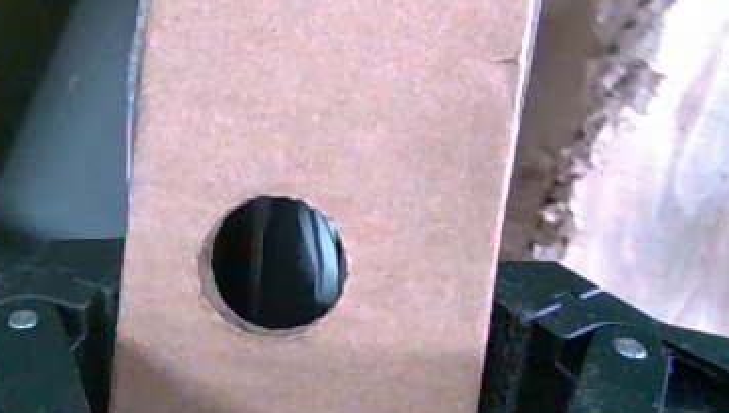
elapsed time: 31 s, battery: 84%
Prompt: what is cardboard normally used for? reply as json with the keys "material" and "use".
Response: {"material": "cardboard", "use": "making boxes and packaging"}

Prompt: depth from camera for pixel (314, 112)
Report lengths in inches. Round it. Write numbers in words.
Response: Five inches

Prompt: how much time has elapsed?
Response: 31 seconds have elapsed.

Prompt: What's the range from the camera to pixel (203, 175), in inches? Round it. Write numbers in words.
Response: Five inches

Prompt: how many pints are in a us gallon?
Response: 8 pints

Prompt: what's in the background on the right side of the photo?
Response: there's a pale, whitish surface with a rough, ragged brownish edge next to it.

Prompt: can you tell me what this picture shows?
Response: it's a close-up of a flat brown cardboard piece with a round hole in it, between the black jaws of a gripper.

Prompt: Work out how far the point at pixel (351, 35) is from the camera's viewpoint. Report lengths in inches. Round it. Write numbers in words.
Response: Five inches

